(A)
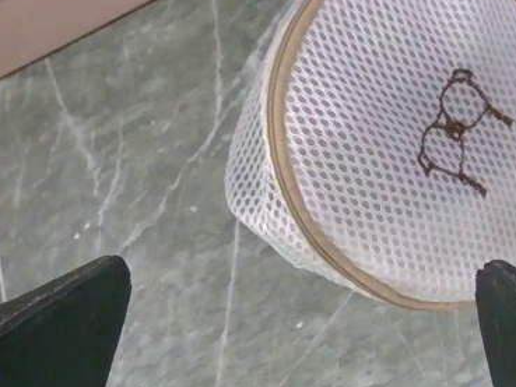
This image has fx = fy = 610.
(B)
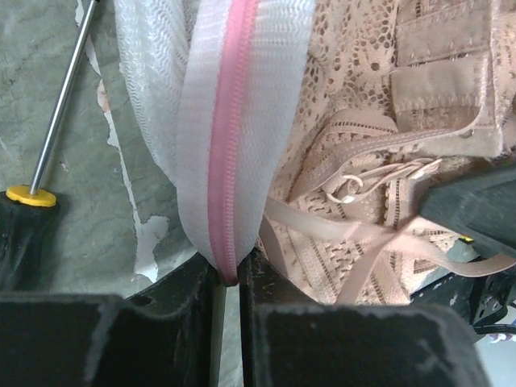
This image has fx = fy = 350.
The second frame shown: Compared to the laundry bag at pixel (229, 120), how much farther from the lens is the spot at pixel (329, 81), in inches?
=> 2.1 in
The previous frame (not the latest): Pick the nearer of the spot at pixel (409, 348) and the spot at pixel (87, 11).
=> the spot at pixel (409, 348)
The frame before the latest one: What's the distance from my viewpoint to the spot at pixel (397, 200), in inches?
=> 9.7 in
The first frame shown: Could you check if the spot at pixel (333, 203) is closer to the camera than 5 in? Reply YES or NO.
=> NO
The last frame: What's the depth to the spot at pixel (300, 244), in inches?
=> 5.8 in
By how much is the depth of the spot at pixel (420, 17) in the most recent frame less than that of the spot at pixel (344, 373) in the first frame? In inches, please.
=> 8.7 in
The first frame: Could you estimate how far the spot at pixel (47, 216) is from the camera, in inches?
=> 18.2 in
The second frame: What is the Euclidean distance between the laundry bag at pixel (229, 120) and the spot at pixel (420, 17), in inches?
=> 3.8 in
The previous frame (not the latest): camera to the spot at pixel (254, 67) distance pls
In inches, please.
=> 16.8 in
